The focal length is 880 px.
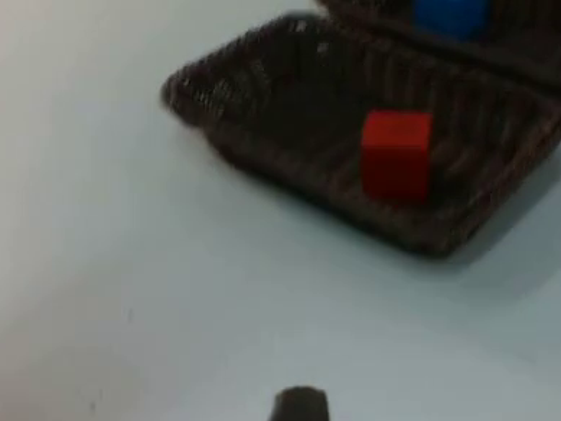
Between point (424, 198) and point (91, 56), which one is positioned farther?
point (91, 56)

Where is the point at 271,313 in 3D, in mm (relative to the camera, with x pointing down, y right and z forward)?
(70, -6, 597)

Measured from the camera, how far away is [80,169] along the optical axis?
29.00 inches

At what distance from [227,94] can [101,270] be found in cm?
19.9

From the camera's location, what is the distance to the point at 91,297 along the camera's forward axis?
2.030ft

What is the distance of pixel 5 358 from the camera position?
58.0cm

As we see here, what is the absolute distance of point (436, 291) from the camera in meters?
0.603

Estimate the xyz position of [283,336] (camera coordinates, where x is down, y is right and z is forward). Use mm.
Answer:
(83, 2, 580)

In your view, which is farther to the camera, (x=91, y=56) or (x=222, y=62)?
(x=91, y=56)

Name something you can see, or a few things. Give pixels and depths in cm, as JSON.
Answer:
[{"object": "red cube", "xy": [395, 154], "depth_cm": 63.2}]

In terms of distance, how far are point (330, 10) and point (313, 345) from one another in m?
0.352

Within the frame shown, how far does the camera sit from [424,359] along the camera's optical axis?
558mm

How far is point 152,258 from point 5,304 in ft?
0.345

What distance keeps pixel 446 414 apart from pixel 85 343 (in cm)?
23.8

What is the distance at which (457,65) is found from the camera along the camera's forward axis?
71.4cm

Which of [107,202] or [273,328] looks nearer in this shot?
[273,328]

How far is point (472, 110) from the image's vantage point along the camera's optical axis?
0.707m

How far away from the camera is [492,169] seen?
68.7cm
